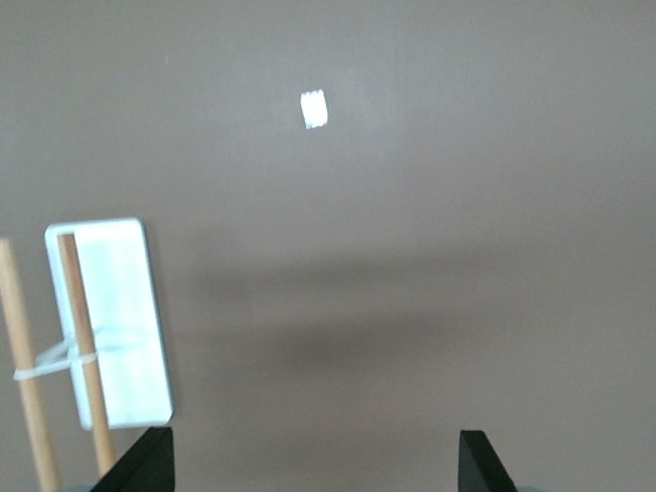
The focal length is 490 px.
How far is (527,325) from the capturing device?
544mm

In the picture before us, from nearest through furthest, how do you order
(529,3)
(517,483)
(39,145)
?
(529,3) < (39,145) < (517,483)

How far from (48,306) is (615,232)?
64.4 cm

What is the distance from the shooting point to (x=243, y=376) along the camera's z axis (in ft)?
1.850

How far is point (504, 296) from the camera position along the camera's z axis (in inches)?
21.27

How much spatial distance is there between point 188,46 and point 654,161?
51.4 cm

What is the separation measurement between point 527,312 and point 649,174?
20.1 cm

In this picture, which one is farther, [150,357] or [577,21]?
[150,357]

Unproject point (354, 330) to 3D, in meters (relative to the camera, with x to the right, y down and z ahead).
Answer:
(0.030, 0.097, 0.551)

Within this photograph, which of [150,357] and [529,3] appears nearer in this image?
[529,3]

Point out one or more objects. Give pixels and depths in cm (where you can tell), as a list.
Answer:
- tied sticks (50, 351)
- tray (120, 321): 55.3 cm

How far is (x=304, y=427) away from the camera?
57.2 cm

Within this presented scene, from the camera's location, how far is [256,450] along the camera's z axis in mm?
578

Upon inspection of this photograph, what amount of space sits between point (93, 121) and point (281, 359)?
33.0cm

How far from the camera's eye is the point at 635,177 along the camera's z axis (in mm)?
516

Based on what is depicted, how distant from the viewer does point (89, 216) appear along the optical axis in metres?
0.541

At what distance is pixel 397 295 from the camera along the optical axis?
544mm

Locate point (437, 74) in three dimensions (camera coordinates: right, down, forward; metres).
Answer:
(0.116, -0.180, 0.507)
